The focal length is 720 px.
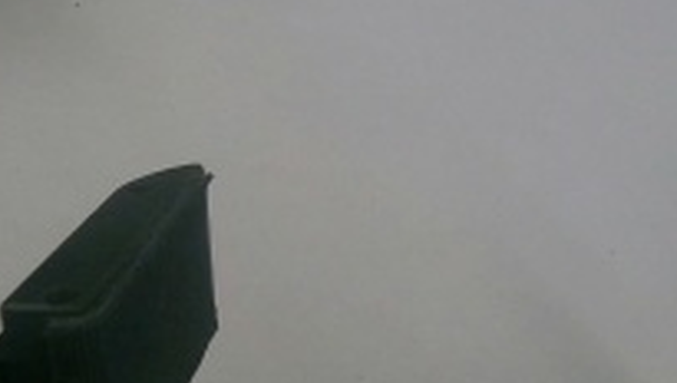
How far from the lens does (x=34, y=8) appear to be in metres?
0.291

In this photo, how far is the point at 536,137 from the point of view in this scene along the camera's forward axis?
24.9 cm

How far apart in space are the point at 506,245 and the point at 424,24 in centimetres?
11.6

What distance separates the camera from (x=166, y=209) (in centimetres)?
8.6

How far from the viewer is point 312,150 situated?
0.794 feet

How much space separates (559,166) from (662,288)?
0.054 metres

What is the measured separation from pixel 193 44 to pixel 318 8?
5.6 cm

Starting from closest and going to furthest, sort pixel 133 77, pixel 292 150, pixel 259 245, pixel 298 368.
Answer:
1. pixel 298 368
2. pixel 259 245
3. pixel 292 150
4. pixel 133 77

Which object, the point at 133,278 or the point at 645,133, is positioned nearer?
the point at 133,278

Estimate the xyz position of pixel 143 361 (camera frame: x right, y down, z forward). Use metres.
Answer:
(-0.020, 0.017, 0.075)

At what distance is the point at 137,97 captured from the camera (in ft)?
0.843

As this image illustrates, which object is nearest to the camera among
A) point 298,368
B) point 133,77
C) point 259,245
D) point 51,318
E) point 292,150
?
point 51,318

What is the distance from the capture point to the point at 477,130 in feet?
0.823

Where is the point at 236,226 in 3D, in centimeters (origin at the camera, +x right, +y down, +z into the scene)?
(-3.1, 1.0, 21.9)

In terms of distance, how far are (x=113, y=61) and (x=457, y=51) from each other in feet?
0.431

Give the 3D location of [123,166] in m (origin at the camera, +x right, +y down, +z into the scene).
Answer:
(-0.069, -0.008, 0.234)

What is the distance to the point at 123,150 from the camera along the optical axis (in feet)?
0.783

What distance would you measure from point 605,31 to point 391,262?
0.506 ft

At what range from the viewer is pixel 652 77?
0.897 ft

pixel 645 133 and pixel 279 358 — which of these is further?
pixel 645 133

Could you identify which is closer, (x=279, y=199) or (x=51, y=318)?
(x=51, y=318)

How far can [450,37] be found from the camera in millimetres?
288

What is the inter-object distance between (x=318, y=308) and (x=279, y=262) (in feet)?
0.064
